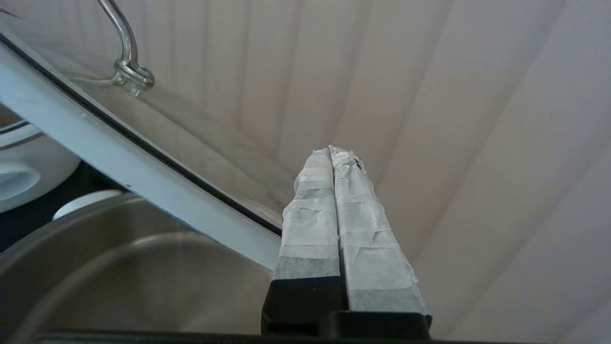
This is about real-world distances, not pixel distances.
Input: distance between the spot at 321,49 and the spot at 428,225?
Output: Approximately 21.6 cm.
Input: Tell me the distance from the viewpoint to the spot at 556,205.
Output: Around 24.5 cm.
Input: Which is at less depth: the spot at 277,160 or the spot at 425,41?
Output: Pretty sure it's the spot at 425,41.
